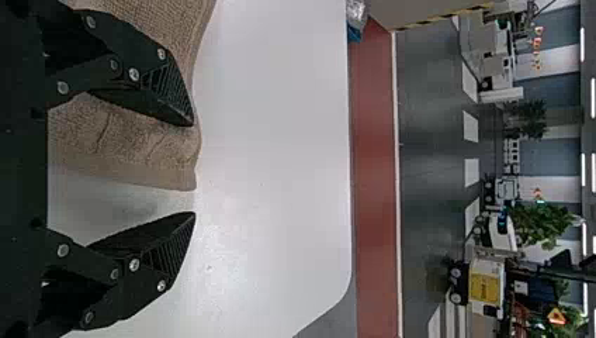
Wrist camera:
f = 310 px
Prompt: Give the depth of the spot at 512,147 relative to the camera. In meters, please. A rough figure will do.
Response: 12.9 metres

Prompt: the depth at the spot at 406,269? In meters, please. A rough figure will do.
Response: 3.1 metres

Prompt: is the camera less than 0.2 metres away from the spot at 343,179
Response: no

